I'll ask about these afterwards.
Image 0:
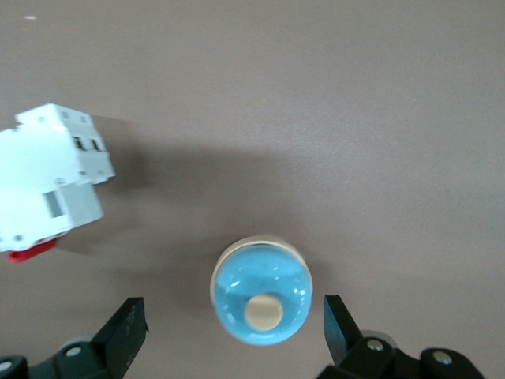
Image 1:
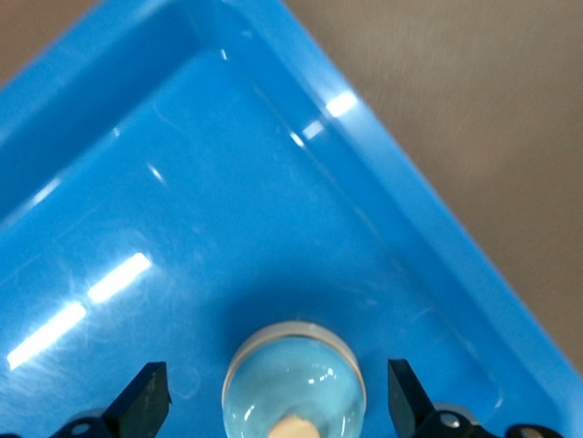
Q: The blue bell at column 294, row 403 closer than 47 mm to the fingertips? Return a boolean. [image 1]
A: True
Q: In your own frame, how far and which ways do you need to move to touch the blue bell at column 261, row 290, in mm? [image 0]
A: The fingertips need to go 15 mm right, 4 mm up and 5 mm forward.
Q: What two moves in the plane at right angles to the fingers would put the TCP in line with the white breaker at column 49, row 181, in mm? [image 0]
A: You'd go 99 mm left and 64 mm up.
